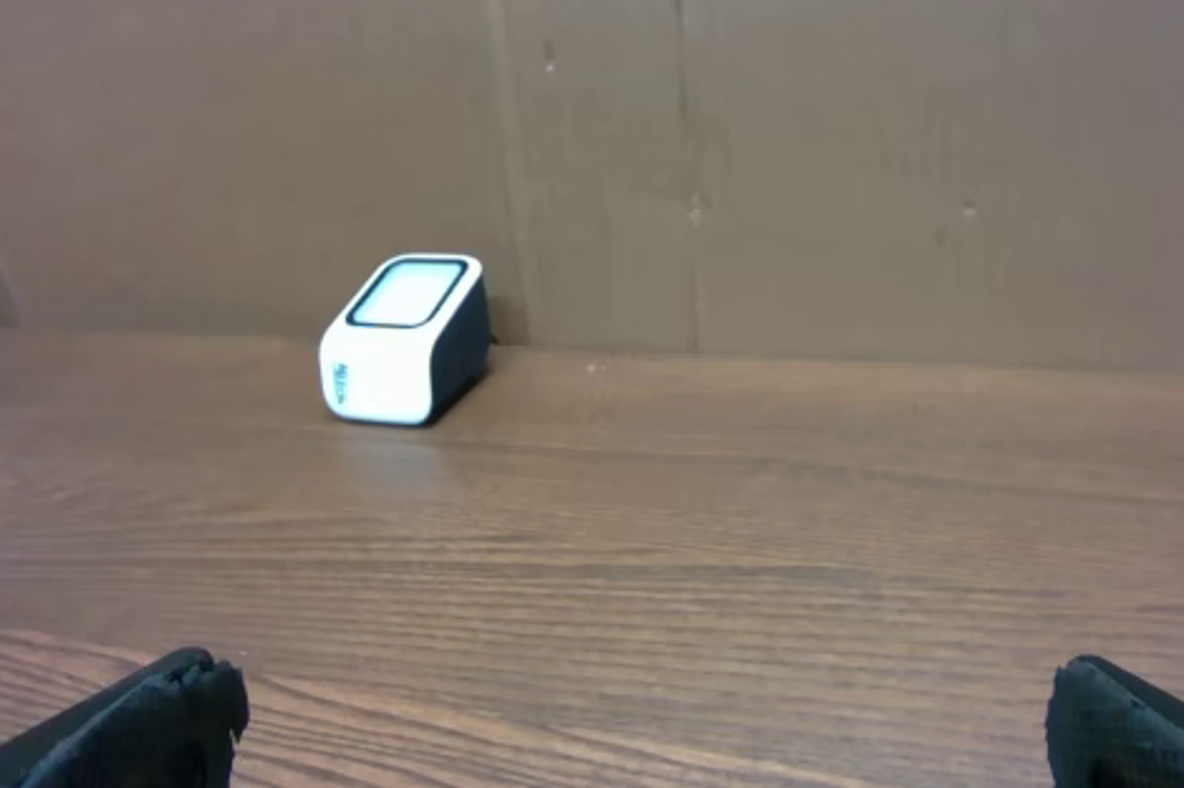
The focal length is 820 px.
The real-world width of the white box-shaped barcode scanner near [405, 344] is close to 4.6 inches.
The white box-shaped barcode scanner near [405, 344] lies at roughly 21.8 inches from the camera.
